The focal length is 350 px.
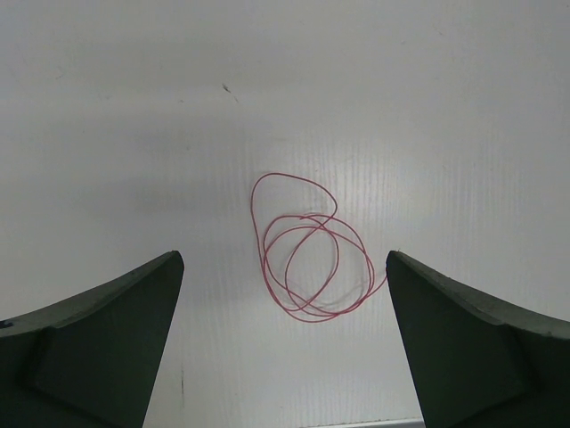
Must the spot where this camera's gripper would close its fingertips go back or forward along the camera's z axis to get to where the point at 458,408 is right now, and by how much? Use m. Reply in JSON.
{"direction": "back", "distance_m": 0.064}

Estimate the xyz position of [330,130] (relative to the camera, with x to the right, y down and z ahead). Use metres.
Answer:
(0.042, -0.071, 0.256)

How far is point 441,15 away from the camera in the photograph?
247mm

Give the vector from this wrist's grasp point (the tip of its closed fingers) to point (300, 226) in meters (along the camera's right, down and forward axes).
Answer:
(0.021, -0.016, 0.114)

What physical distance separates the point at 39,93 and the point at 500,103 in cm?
34.2

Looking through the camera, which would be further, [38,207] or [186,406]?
[186,406]

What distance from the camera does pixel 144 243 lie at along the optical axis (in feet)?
0.85

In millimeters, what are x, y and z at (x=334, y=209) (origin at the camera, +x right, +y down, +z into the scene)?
(45, -12, 265)

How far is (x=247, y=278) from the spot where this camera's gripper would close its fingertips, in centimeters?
12.3

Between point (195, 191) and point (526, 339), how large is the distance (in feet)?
0.75

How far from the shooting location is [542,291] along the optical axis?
11.04 inches

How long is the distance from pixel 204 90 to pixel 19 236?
0.17m

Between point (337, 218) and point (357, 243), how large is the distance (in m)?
0.03

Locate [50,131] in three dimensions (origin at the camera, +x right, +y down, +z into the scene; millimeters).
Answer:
(-161, -68, 246)

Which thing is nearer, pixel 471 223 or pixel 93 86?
pixel 93 86

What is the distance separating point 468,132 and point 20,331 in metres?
0.29

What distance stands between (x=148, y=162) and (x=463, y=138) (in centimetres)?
24.1

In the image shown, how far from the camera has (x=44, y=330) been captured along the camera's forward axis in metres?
0.07

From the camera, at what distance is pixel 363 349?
0.28 metres

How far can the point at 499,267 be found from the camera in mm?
277

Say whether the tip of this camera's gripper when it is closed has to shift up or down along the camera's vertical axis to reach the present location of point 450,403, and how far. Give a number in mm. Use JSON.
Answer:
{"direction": "down", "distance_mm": 30}

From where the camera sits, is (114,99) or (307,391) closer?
(114,99)

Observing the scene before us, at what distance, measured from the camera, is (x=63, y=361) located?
0.07m

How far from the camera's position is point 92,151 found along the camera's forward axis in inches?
9.82

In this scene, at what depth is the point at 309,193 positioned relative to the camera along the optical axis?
26.2cm
